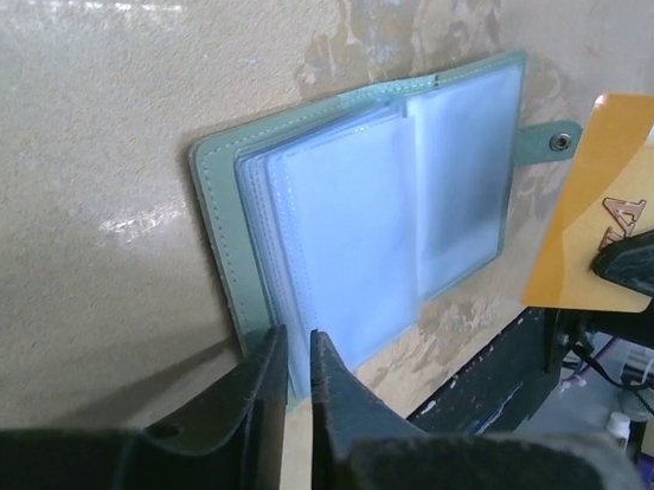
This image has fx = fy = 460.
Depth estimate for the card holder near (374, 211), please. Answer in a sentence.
The camera is separated from the card holder near (374, 211) by 172 mm.
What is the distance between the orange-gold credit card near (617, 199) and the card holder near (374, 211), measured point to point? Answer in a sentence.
The 3D distance between the orange-gold credit card near (617, 199) and the card holder near (374, 211) comes to 90 mm.
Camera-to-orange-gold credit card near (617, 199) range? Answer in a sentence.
The orange-gold credit card near (617, 199) has a depth from the camera of 171 mm.
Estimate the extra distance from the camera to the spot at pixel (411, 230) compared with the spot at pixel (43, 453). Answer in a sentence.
Compared with the spot at pixel (43, 453), the spot at pixel (411, 230) is farther from the lens by 157 mm.
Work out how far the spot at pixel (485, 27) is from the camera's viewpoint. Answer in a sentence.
Relative to the camera, the spot at pixel (485, 27) sits at a depth of 211 mm.
